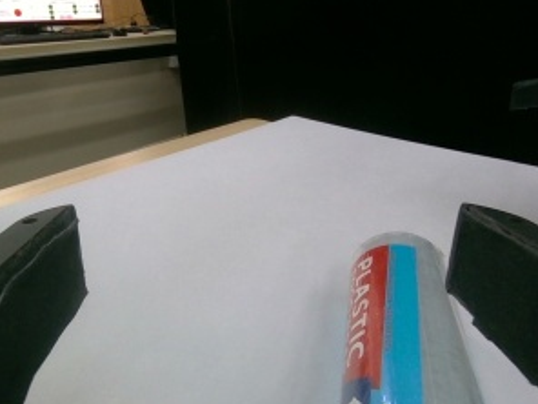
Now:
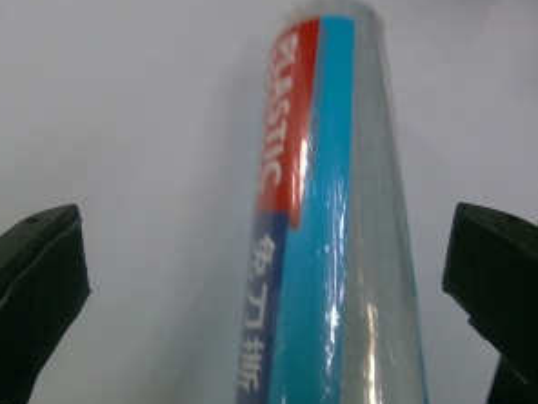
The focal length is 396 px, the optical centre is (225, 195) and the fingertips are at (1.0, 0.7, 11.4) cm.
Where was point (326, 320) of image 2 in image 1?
out of view
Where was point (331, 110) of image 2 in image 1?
[402, 306]
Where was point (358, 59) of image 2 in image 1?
[422, 273]
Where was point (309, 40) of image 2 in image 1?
[381, 260]
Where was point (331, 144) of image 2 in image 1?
[404, 329]
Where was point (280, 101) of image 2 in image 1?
[361, 300]
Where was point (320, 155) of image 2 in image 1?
[395, 336]
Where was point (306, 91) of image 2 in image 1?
[381, 293]
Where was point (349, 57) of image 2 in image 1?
[414, 271]
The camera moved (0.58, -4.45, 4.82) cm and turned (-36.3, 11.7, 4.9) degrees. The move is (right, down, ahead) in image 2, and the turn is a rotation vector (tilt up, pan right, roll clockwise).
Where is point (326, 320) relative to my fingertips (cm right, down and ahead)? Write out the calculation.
Same point in image 1: out of view, so can't triangulate
Estimated depth ≈ 11.6 cm
Right of the camera = (x − centre x) × depth ÷ focal length = (326 − 225) × 11.6 ÷ 396 = 3.0 cm
Down from the camera = (y − centre y) × depth ÷ focal length = (320 − 195) × 11.6 ÷ 396 = 3.7 cm
Offset = (right, down, depth) − fingertips = (3.0, 3.7, 11.6) − (1.0, 0.7, 11.4) = (2.0, 3.0, 0.2) cm
Between the fingers? no
